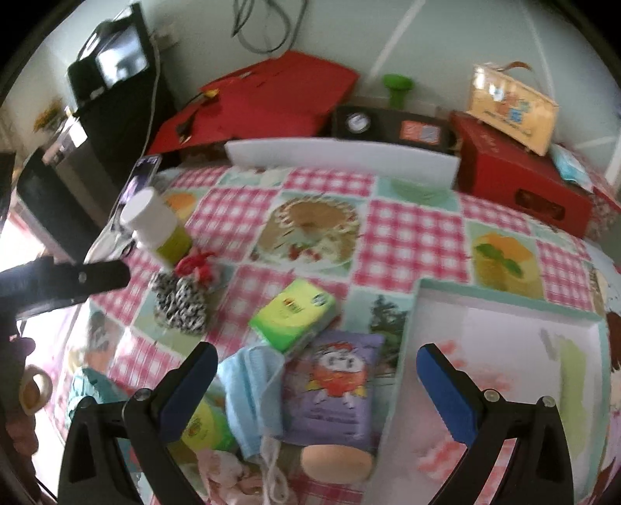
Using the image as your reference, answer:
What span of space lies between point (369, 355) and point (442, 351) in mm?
67

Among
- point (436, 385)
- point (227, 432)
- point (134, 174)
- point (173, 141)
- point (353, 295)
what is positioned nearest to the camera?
point (436, 385)

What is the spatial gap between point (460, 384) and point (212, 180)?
41.9 cm

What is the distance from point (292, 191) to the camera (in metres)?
0.310

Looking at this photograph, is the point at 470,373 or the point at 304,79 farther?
the point at 304,79

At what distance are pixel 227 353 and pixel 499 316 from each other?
0.873ft

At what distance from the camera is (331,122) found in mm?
328

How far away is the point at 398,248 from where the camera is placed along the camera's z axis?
243 millimetres

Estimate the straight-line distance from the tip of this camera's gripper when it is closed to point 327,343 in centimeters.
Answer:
5.8

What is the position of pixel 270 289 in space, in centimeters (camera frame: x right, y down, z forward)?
(-4.4, 1.5, 23.5)

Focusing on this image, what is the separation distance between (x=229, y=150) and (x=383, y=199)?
309 millimetres

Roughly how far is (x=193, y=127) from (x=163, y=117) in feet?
0.649

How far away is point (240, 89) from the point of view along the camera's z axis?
1.005 ft

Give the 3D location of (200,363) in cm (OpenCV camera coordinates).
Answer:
(-4.8, 3.7, 8.6)

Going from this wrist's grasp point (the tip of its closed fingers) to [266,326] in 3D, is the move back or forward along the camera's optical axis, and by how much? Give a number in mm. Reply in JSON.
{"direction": "forward", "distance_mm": 59}

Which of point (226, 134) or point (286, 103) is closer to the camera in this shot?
point (286, 103)

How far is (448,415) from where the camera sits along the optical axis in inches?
2.69

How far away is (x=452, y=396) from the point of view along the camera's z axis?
0.224ft

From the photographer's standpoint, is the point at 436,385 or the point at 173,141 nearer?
the point at 436,385

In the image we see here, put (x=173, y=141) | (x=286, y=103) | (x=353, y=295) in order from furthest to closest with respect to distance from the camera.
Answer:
(x=173, y=141)
(x=286, y=103)
(x=353, y=295)

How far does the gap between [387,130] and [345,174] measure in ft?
0.319

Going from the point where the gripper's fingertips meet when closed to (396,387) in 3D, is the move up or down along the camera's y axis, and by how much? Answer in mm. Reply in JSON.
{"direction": "down", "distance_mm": 42}

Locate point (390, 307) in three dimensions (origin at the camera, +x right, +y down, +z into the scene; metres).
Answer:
(0.069, 0.030, 0.209)

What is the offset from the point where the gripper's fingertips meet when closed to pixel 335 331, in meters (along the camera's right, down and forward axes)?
(0.017, 0.012, 0.067)

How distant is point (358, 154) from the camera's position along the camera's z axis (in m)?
0.328

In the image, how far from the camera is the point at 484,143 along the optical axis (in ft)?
0.983

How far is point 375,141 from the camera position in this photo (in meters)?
0.308
